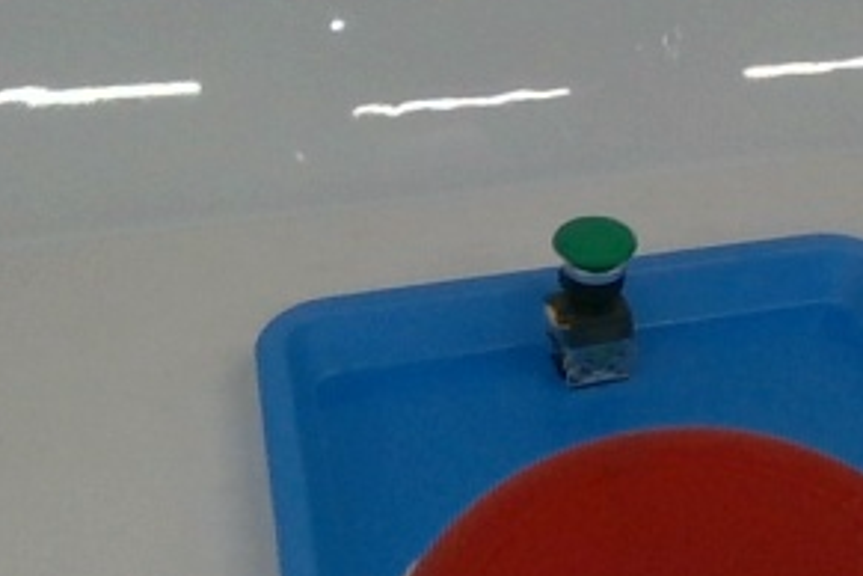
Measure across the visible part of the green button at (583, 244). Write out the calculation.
Physical span ≈ 3.7 cm
Edges: (553, 244), (636, 244)
Apparent span = 636 - 553 = 83 px
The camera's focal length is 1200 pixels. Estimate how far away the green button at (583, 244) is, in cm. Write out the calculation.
Distance from the camera = focal length × physical span / apparent span = 1200 × 3.7 / 83 = 53.5 cm
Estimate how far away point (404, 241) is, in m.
0.675
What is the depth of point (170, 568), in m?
0.474
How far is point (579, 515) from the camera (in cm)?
7.4
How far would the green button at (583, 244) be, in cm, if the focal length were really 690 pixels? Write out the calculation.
Distance from the camera = focal length × physical span / apparent span = 690 × 3.7 / 83 = 30.8 cm
